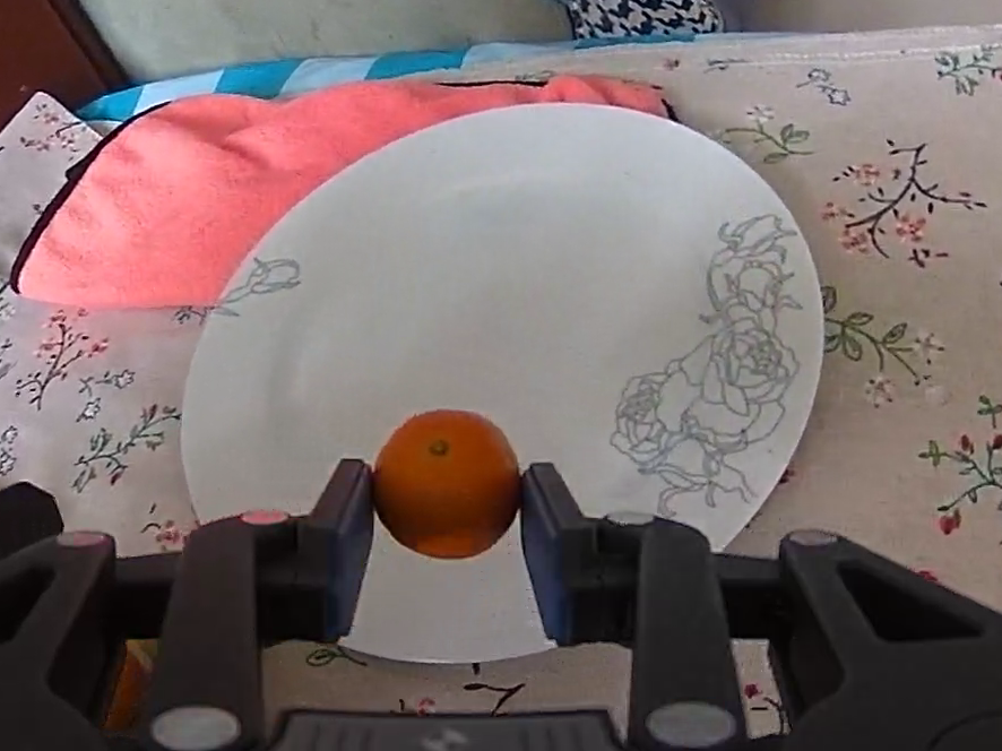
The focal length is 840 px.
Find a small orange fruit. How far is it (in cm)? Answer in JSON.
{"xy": [443, 474], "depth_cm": 13.4}
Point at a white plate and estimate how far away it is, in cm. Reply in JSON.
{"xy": [581, 275], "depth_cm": 27.4}
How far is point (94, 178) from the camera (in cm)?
37.4
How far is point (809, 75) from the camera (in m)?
0.31
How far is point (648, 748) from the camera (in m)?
0.06
